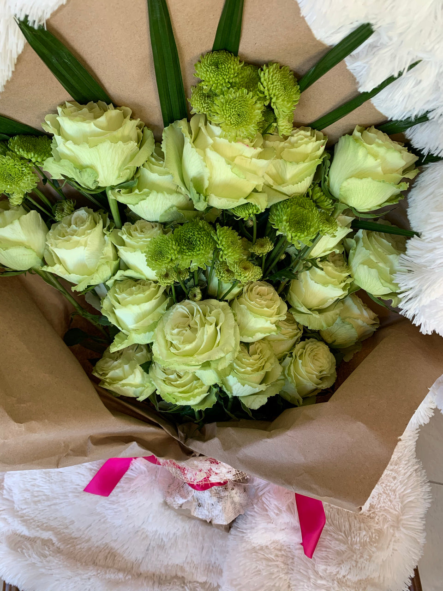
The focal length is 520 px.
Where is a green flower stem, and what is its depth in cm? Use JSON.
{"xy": [68, 297], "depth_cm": 41.3}
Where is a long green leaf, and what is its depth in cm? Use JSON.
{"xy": [355, 102], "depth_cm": 32.5}
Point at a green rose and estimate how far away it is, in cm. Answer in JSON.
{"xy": [96, 144], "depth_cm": 30.2}
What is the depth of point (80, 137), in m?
0.31
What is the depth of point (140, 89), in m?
0.32
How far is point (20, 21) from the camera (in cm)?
28.0
